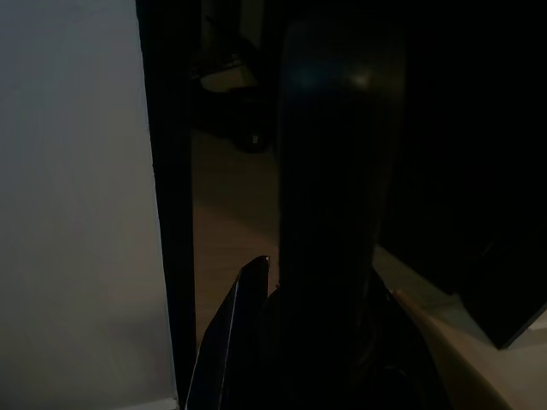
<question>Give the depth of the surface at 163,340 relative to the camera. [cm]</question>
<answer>Roughly 50.3 centimeters.</answer>
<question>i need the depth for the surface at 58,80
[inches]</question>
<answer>It's roughly 10.6 inches from the lens.</answer>
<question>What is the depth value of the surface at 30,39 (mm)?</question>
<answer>Close to 247 millimeters.</answer>
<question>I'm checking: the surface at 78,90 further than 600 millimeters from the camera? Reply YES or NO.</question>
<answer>NO</answer>
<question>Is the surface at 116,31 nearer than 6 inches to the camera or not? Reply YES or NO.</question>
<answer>NO</answer>
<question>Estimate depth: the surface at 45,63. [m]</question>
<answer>About 0.259 meters.</answer>
